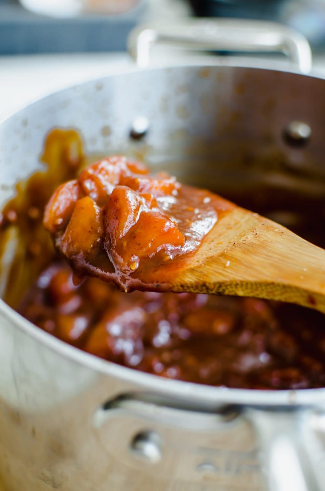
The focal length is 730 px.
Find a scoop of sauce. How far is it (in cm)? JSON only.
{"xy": [129, 221], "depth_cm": 28.9}
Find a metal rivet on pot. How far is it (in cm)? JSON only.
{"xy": [147, 446], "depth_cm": 23.0}
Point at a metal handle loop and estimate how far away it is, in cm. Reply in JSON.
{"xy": [222, 39], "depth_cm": 39.7}
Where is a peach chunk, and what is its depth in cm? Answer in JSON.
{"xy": [136, 229], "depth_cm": 28.9}
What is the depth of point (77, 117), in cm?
37.7
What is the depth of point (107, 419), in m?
0.231
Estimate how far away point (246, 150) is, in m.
0.432
